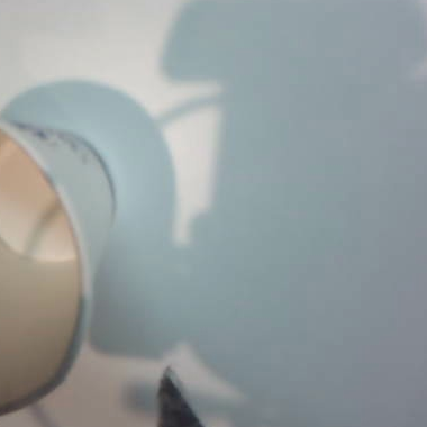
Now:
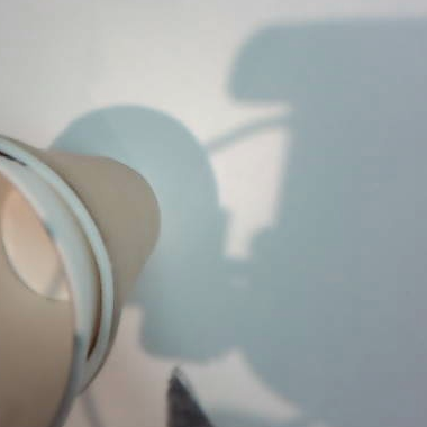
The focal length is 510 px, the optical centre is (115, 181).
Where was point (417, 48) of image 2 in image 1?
out of view
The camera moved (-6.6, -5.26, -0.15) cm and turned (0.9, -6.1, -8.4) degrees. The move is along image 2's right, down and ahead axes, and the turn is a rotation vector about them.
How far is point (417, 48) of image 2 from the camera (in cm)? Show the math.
Same point in image 1: out of view, so can't triangulate
Depth ≈ 17.8 cm
